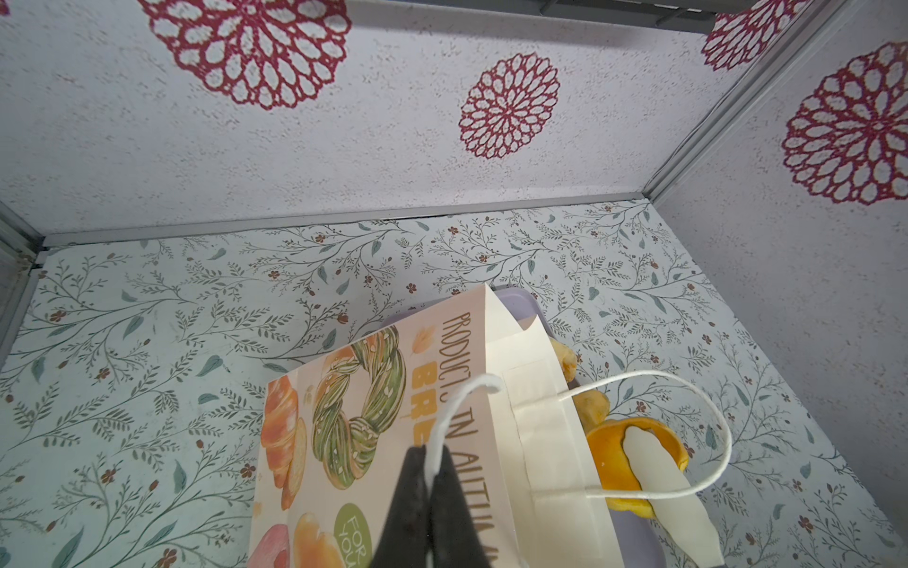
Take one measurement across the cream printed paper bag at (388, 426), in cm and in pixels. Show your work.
True span ≈ 28.9 cm
Edges: (262, 426), (580, 426)
Span in the image = 580 - 262 = 318 px
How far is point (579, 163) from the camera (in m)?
0.664
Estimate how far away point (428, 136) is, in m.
0.525
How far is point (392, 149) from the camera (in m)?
0.527
